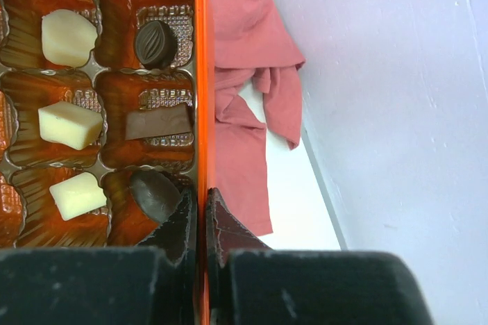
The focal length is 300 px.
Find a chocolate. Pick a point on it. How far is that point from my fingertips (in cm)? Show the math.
Where the fingertips would meet: at (202, 193), depth ≈ 15.0 cm
Chocolate: at (155, 42), depth ≈ 15.7 cm
Ahead = object depth - fingertip depth = 15.7 - 15.0 = 0.7 cm
Right of the fingertips ≈ -2.5 cm
Down from the fingertips ≈ -7.8 cm
Distance = sqrt(ahead^2 + right^2 + down^2) = sqrt(0.7^2 + (-2.5)^2 + (-7.8)^2) = 8.2 cm
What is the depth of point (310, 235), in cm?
51.8
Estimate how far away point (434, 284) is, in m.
0.478
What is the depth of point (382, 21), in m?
0.371
